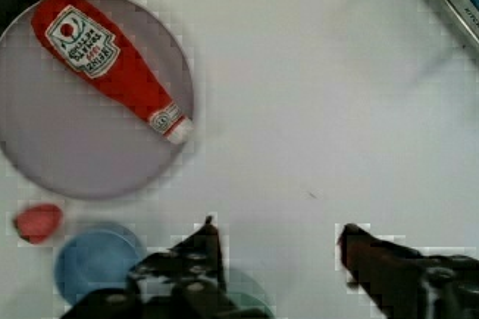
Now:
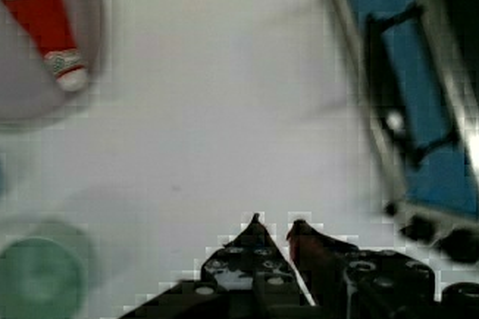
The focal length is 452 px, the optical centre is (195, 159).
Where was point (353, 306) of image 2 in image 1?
on the gripper
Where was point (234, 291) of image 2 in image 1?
on the gripper
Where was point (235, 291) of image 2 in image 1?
on the gripper
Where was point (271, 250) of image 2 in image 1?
on the gripper
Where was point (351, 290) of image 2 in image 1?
on the gripper
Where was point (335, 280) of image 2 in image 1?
on the gripper
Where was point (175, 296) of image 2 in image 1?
on the gripper
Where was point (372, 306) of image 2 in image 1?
on the gripper
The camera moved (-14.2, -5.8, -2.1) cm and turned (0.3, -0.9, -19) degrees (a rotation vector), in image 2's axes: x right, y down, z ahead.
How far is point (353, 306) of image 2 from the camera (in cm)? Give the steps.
In image 1: it moves with the camera, so can't triangulate
Estimated depth ≈ 12.8 cm
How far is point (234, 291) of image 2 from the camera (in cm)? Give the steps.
In image 1: it moves with the camera, so can't triangulate
Estimated depth ≈ 11.8 cm
